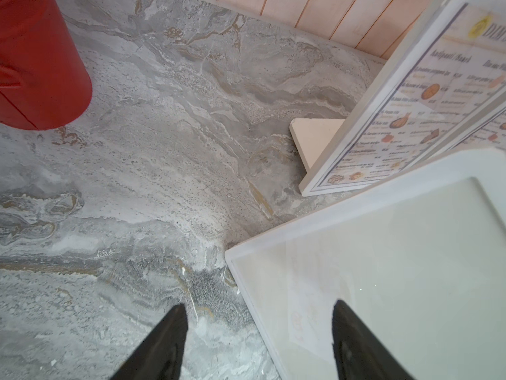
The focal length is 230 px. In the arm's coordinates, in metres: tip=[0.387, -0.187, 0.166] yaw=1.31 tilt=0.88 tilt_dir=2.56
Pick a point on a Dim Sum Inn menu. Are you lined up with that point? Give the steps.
Dim Sum Inn menu: pixel (487, 38)
Going straight down, the gripper lands at: (206, 287)
Gap right in the picture ≈ 0.159 m
Gap up in the picture ≈ 0.161 m
Picture right, in the arm's axes = (cos(yaw), sin(yaw)) = (cos(1.31), sin(1.31)) = (0.258, 0.966)
Picture up, in the arm's axes = (-sin(yaw), cos(yaw)) = (-0.966, 0.258)
Move = gap right × picture right + gap up × picture up = 0.159 × (0.258, 0.966) + 0.161 × (-0.966, 0.258) = (-0.115, 0.195) m
New position = tip + move = (0.387, -0.187) + (-0.115, 0.195) = (0.272, 0.008) m
Length of the move = √((-0.115)² + 0.195²) = 0.226 m
Lined up (within 0.02 m)? 0.226 ≥ 0.02, so no
